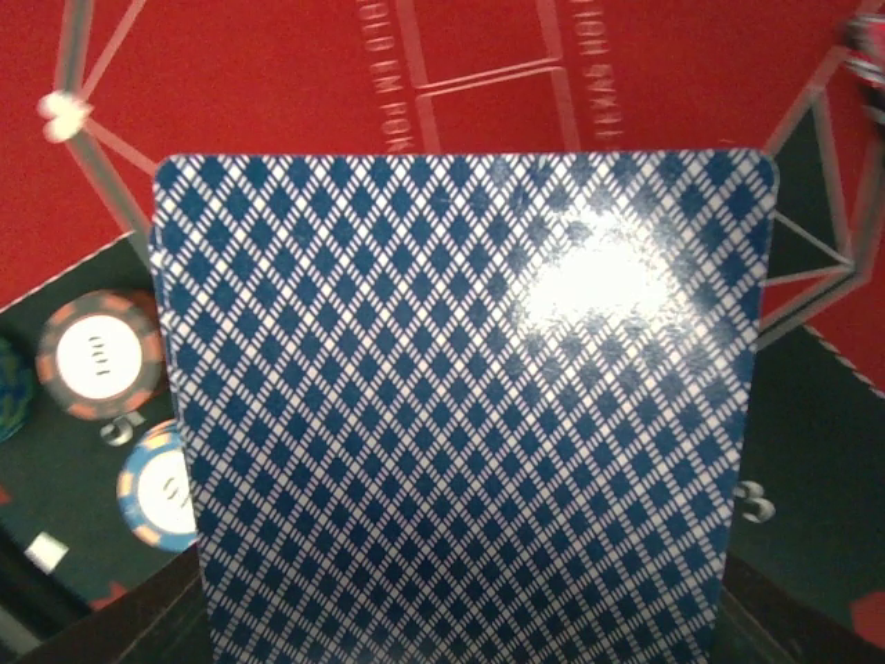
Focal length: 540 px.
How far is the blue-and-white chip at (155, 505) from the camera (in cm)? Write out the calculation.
Real span ~ 3.7 cm
Edge pixels: (144, 436), (162, 548)
Span in the image = sqrt((162 - 144)**2 + (548 - 436)**2) = 113 px
Depth = focal length * real span / span in the image = 540 * 3.7 / 113 = 17.7 cm
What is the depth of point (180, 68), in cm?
18.1
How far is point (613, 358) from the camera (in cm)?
5.6
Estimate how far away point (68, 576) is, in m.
0.193
